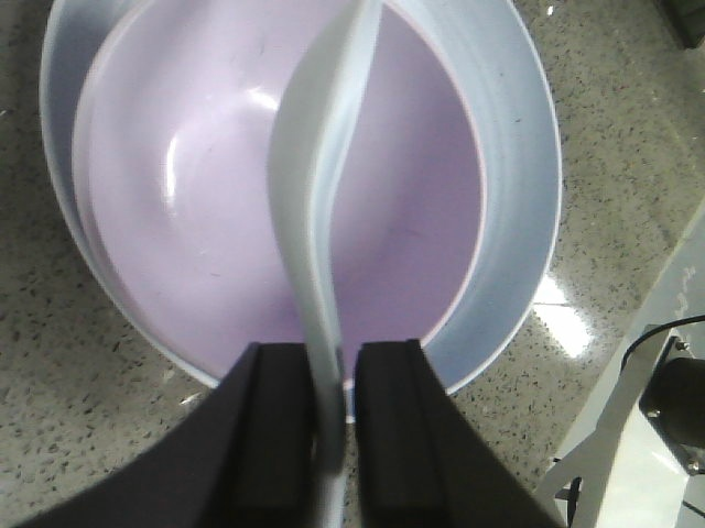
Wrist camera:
Depth check: is the point at column 42, row 496 in front of the point at column 629, row 240 from the camera's point of view? Answer in JSON. Answer: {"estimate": true}
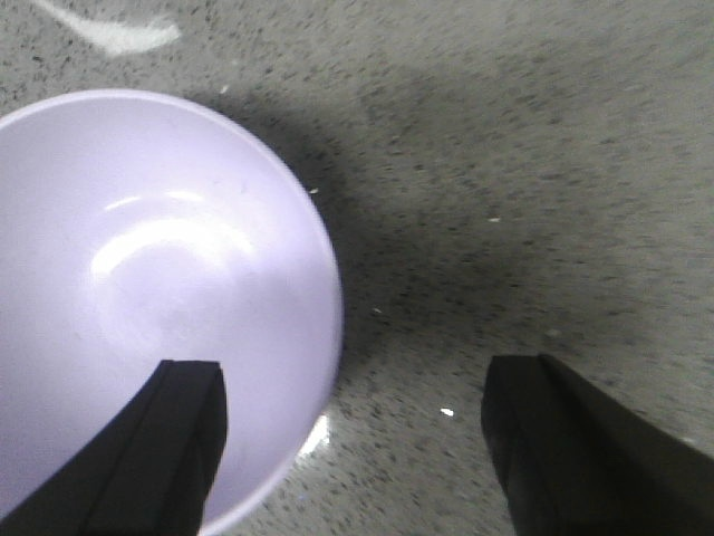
Depth check: is the point at column 125, row 447 in front of the point at column 260, row 409 from the camera's point of view? Answer in JSON. Answer: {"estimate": true}
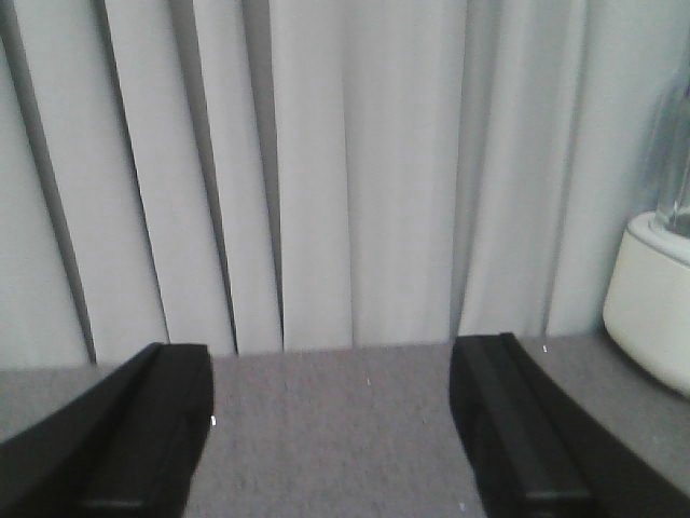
Depth check: is the point at column 362, row 206 in front of the point at column 599, row 428 from the camera's point of view? Answer in JSON. Answer: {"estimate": false}
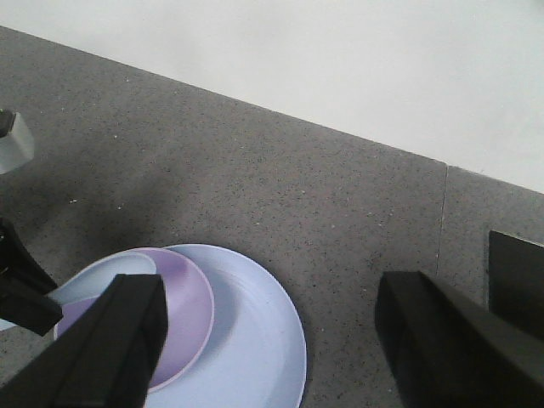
Depth check: is the point at column 256, row 100 in front of the point at column 92, row 390 from the camera's point of view? Answer in JSON. Answer: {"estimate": false}
